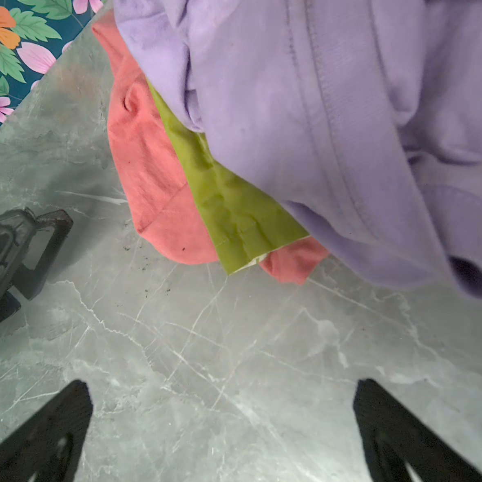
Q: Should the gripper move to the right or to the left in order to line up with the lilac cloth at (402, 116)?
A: Right
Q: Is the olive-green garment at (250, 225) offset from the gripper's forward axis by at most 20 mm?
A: No
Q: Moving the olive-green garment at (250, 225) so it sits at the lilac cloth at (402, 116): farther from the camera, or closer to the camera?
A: Closer
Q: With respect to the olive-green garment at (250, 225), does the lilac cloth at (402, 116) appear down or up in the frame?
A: Up
